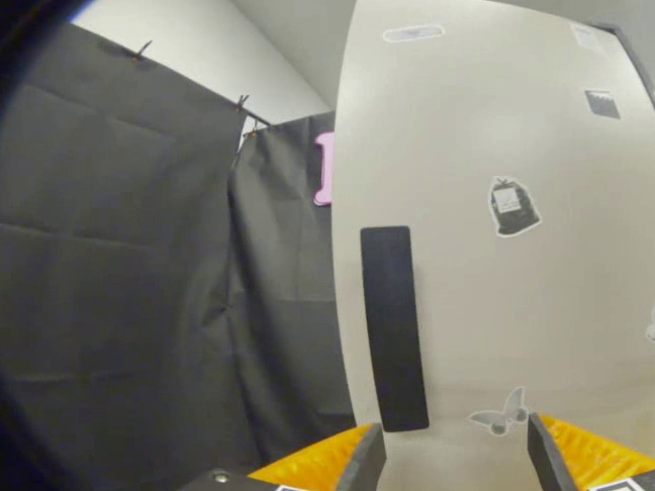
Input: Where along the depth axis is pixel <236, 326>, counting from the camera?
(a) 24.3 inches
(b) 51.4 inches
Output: a
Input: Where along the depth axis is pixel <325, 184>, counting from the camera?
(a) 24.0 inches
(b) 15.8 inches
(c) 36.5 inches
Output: a
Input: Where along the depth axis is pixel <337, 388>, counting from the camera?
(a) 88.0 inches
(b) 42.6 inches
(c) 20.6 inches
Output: c
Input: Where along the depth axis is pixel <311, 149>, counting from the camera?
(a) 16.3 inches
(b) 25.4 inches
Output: b
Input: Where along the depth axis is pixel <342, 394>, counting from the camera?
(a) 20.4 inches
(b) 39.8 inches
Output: a
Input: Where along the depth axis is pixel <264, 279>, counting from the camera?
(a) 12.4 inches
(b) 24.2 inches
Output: b
